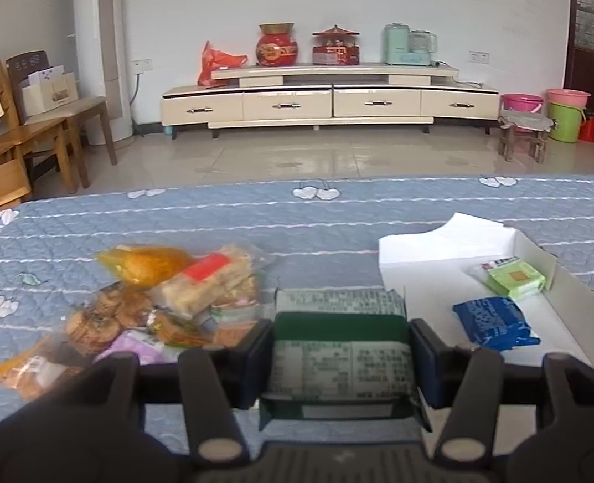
<question>What depth does the camera see the green snack packet at (x=340, y=343) at? In centimetres, please.</question>
<answer>The green snack packet at (x=340, y=343) appears at a camera distance of 11.9 centimeters.</answer>
<question>How far does the white box at (x=556, y=315) lie from the point of view of this shot? In centimetres, please.</question>
<answer>The camera depth at the white box at (x=556, y=315) is 31.3 centimeters.</answer>
<question>In this picture, how far from the camera is the spot at pixel (x=125, y=68)? In centimetres, please.</question>
<answer>Seen from the camera, the spot at pixel (x=125, y=68) lies at a depth of 250.2 centimeters.</answer>
<question>Need depth of the spot at pixel (x=456, y=302) from the camera. In centimetres, please.</question>
<answer>The spot at pixel (x=456, y=302) sits 34.7 centimeters from the camera.</answer>
